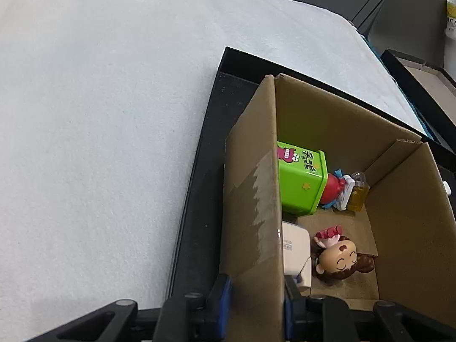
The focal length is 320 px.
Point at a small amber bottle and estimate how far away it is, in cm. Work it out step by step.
Position in the image: (359, 191)
Endpoints: (355, 211), (361, 172)
Size in the image = √((361 - 355)² + (211 - 172)²) = 39 px
Actual size ≈ 3.7 cm
Distance = focal length × actual size / size in the image = 320 × 3.7 / 39 = 30.4 cm
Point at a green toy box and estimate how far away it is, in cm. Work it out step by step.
Position in the image: (303, 171)
Endpoints: (301, 148), (306, 214)
Size in the image = √((306 - 301)² + (214 - 148)²) = 66 px
Actual size ≈ 5.0 cm
Distance = focal length × actual size / size in the image = 320 × 5.0 / 66 = 24.2 cm
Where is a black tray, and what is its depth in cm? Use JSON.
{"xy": [242, 71], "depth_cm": 34.1}
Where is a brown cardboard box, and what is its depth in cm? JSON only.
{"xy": [406, 222], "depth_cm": 24.4}
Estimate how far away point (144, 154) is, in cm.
24.3
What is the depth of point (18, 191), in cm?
18.4
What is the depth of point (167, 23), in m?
0.34
